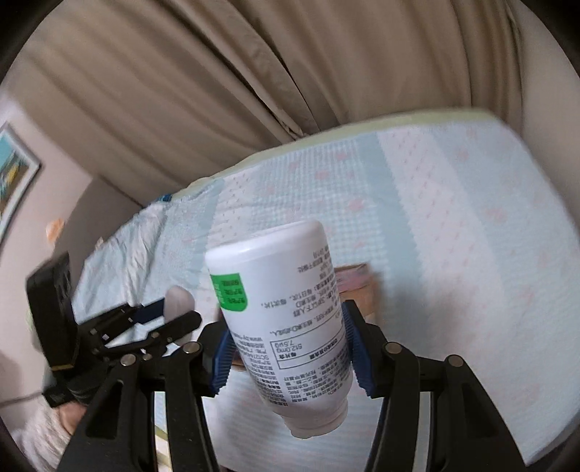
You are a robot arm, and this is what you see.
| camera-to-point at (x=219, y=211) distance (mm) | 757 |
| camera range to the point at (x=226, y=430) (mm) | 376 |
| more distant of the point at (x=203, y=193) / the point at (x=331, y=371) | point at (x=203, y=193) |
